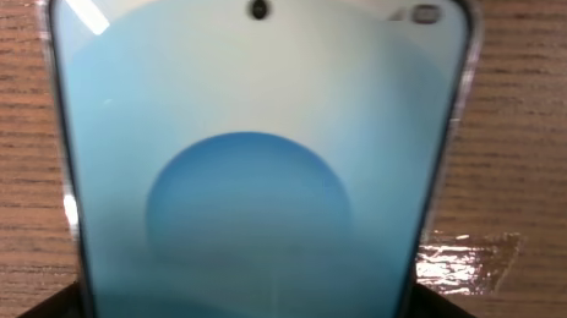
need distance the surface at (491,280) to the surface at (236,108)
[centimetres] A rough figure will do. 8
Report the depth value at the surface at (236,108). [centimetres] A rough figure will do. 7
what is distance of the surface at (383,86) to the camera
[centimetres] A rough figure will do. 7
